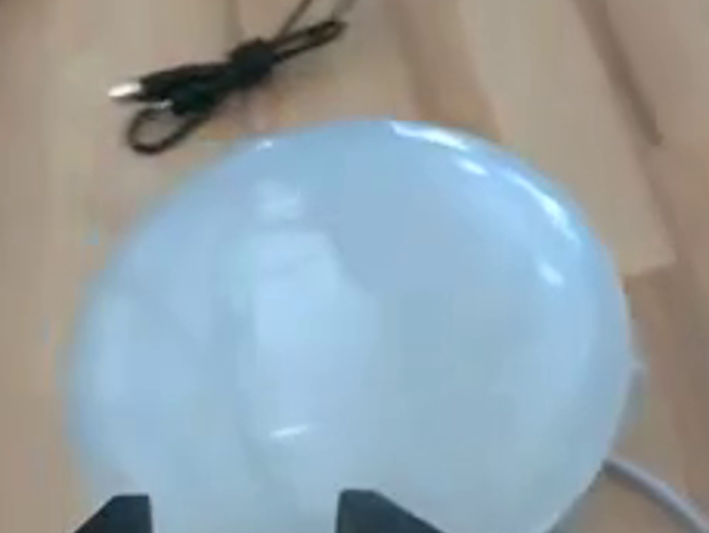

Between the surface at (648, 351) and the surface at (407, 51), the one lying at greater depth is the surface at (407, 51).
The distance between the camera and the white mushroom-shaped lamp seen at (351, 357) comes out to 15.8 cm.
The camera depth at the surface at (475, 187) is 18.0 cm.
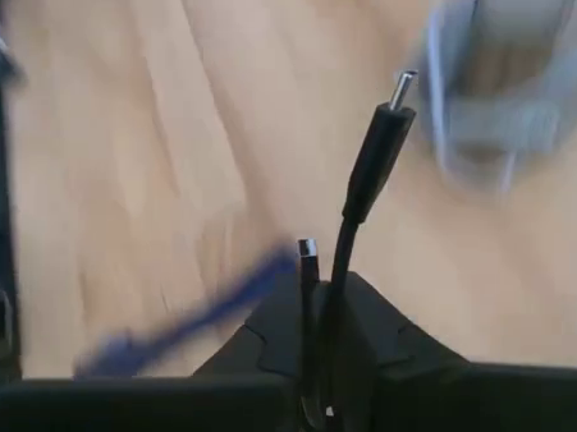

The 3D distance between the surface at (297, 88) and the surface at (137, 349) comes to 20.8 cm.
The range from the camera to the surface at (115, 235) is 29.7 cm.
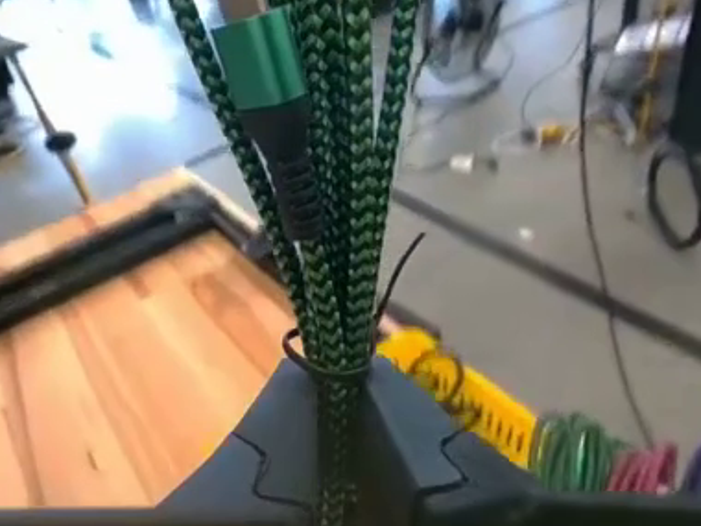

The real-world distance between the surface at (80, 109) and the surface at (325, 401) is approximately 412.0 cm.
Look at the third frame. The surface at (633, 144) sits 233.2 cm from the camera.
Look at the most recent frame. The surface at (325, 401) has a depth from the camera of 9.5 cm.
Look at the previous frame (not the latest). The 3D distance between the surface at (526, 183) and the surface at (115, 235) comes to 26.7 cm.
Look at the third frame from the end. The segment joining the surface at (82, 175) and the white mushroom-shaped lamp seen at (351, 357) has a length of 30.2 cm.
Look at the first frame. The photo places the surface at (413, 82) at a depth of 43.0 cm.
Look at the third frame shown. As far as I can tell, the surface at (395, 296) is 182.0 cm from the camera.
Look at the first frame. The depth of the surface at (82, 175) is 43.0 cm.
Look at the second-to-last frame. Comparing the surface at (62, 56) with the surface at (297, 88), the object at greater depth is the surface at (62, 56).
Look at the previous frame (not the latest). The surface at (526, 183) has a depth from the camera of 23.4 cm.
